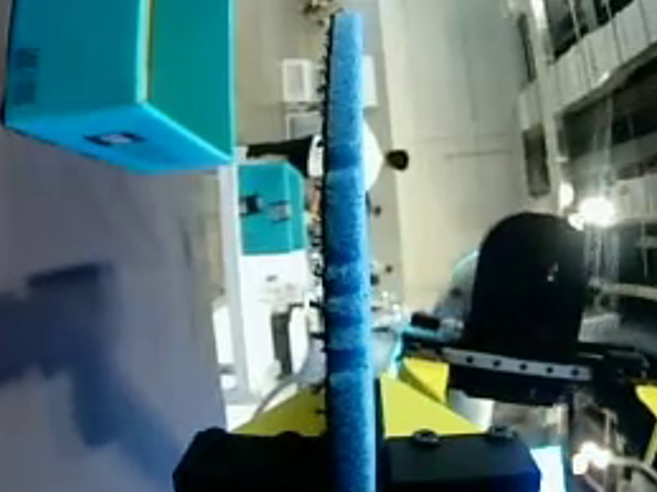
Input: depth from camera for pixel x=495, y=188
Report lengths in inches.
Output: 315 in.
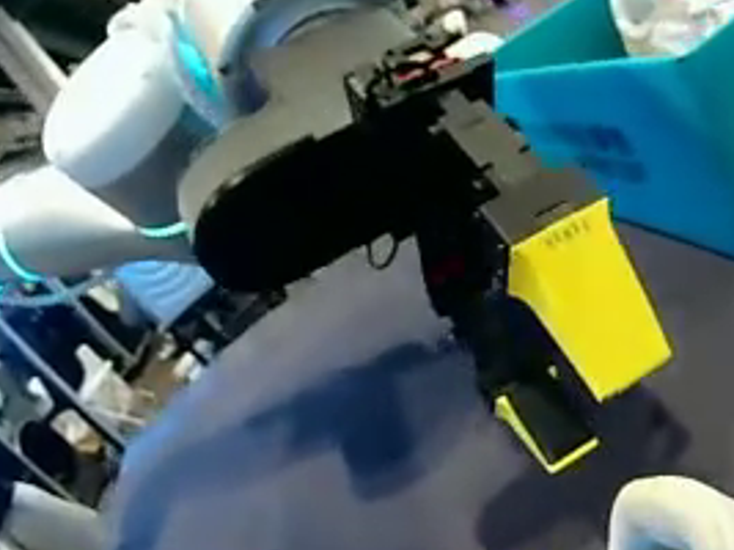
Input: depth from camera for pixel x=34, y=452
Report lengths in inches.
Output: 116 in.
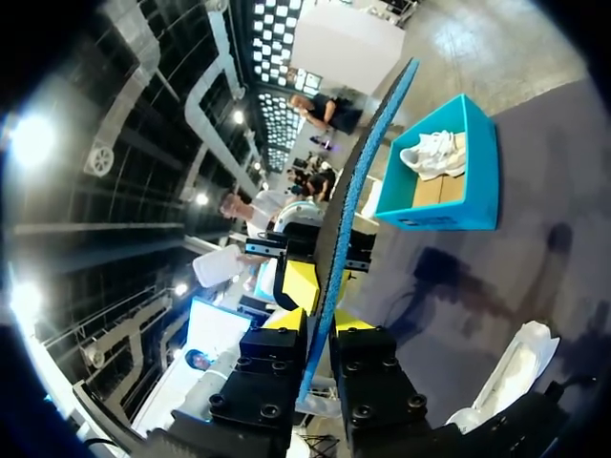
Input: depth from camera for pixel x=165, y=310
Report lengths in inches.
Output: 189 in.
